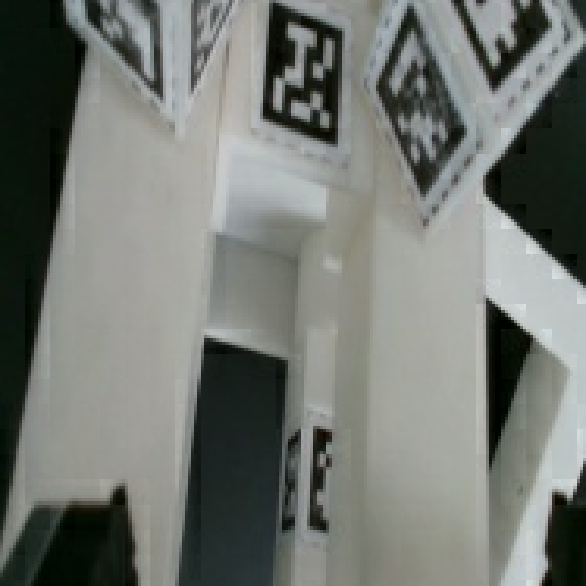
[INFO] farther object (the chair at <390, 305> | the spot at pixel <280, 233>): The spot at pixel <280, 233>.
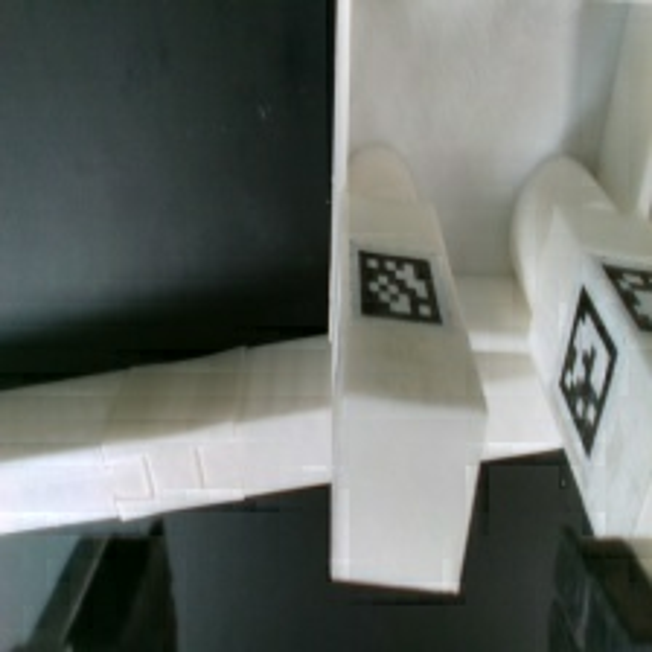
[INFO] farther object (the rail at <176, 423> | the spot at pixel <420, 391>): The rail at <176, 423>.
